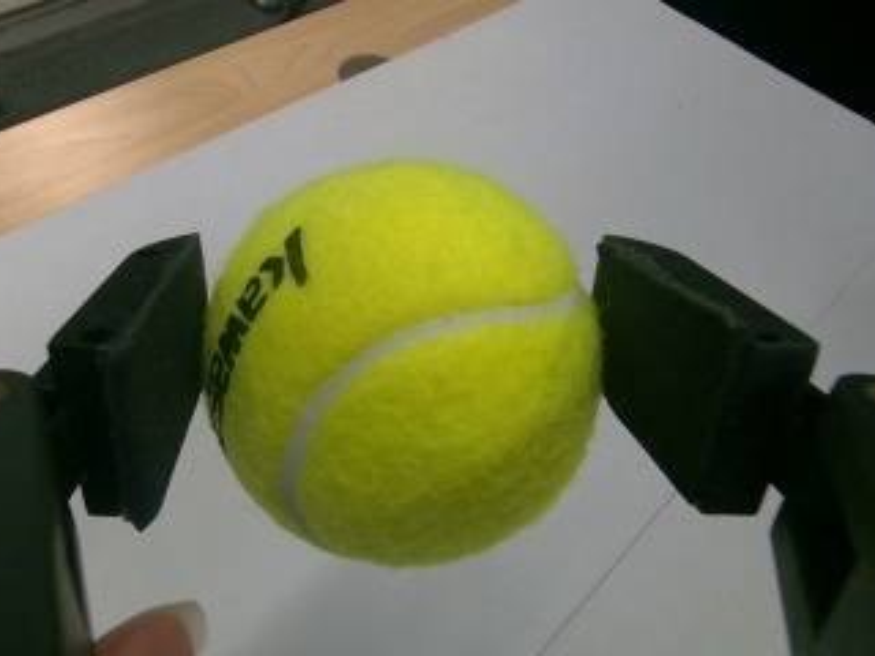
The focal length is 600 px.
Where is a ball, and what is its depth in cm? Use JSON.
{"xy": [403, 359], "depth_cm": 6.6}
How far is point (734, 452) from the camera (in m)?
0.08
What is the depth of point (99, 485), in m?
0.08
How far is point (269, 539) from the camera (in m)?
0.23
